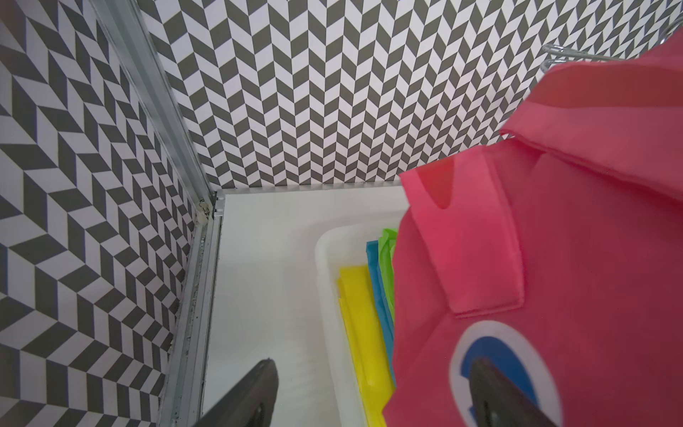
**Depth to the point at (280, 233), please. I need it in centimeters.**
44.8

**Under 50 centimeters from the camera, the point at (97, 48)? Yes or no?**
yes

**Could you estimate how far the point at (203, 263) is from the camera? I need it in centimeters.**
39.9

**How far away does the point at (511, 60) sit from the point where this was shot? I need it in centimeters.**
43.4

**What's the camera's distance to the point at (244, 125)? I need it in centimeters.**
40.5

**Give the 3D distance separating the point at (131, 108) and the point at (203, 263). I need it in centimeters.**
22.5

